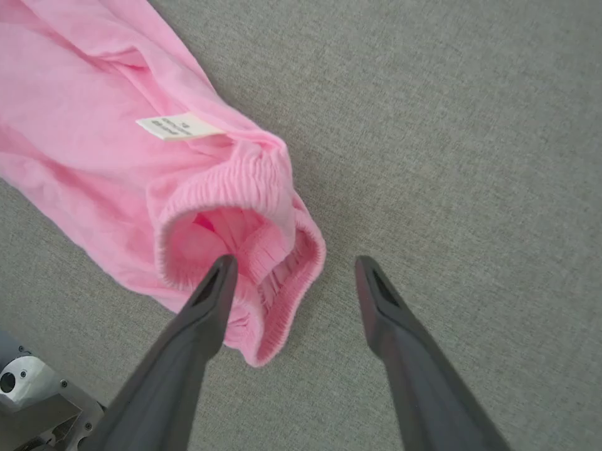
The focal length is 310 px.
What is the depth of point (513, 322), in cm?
17.5
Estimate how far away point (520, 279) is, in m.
0.177
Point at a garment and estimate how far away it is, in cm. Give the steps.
Position in the image: (43, 72)
Edges: (51, 219), (189, 54)
Span in the image = sqrt((189 - 51)^2 + (219 - 54)^2) = 215 px
Physical span: about 12.8 cm
Depth = focal length * physical span / span in the image = 310 * 12.8 / 215 = 18.5 cm
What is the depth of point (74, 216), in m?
0.171
